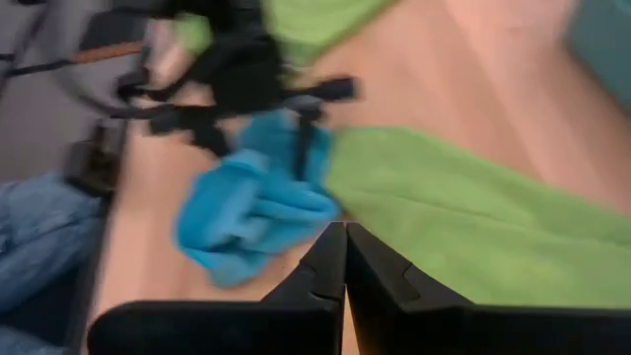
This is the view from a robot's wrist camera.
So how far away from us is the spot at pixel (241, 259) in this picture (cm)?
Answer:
~26.3 cm.
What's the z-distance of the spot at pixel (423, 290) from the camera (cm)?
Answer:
~6.3 cm.
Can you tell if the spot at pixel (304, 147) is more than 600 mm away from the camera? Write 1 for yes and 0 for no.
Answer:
0
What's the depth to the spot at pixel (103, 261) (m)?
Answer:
~0.302 m.
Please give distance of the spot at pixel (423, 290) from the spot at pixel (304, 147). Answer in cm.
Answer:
~22.8 cm.
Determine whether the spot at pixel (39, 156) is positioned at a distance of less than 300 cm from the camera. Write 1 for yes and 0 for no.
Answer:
1
